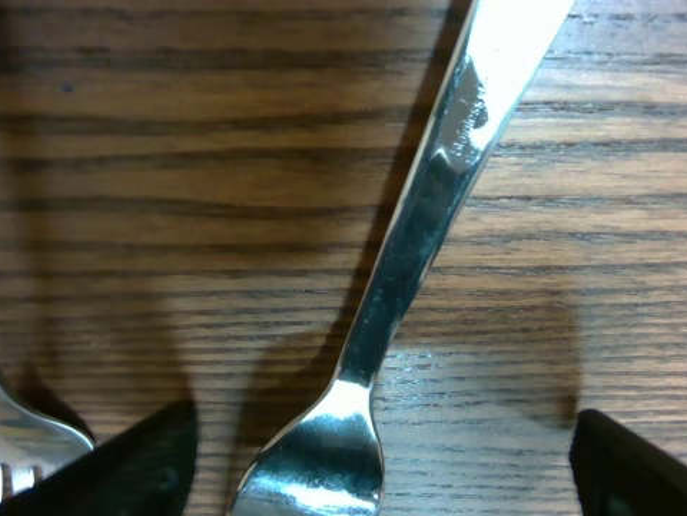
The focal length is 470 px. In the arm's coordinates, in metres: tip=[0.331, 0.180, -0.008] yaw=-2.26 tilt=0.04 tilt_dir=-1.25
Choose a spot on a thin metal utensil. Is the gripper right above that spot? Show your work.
Thin metal utensil: pixel (317, 472)
Going straight down, the gripper lands at: (381, 424)
Gap right in the picture ~ -0.012 m
Gap up in the picture ~ 0.002 m
Picture right, in the arm's axes = (cos(yaw), sin(yaw)) = (cos(-2.26), sin(-2.26)) = (-0.636, -0.772)
Picture up, in the arm's axes = (-sin(yaw), cos(yaw)) = (0.772, -0.636)
Move = gap right * picture right + gap up * picture up = -0.012 * (-0.636, -0.772) + 0.002 * (0.772, -0.636) = (0.009, 0.008) m
Goal = tip + move = (0.331, 0.180) + (0.009, 0.008) = (0.340, 0.188) m
Length of the move = sqrt(0.009**2 + 0.008**2) = 0.012 m
Lined up (within 0.02 m)? 0.012 < 0.02, so yes
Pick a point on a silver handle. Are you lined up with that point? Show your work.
Silver handle: pixel (510, 26)
Going straight down, the gripper lands at: (381, 424)
Gap right in the picture ~ 0.018 m
Gap up in the picture ~ 0.073 m
Picture right, in the arm's axes = (cos(yaw), sin(yaw)) = (cos(-2.26), sin(-2.26)) = (-0.636, -0.772)
Picture up, in the arm's axes = (-sin(yaw), cos(yaw)) = (0.772, -0.636)
Move = gap right * picture right + gap up * picture up = 0.018 * (-0.636, -0.772) + 0.073 * (0.772, -0.636) = (0.045, -0.060) m
Goal = tip + move = (0.331, 0.180) + (0.045, -0.060) = (0.376, 0.120) m
Length of the move = sqrt(0.045**2 + (-0.060)**2) = 0.075 m
Lined up (within 0.02 m)? 0.075 >= 0.02, so no
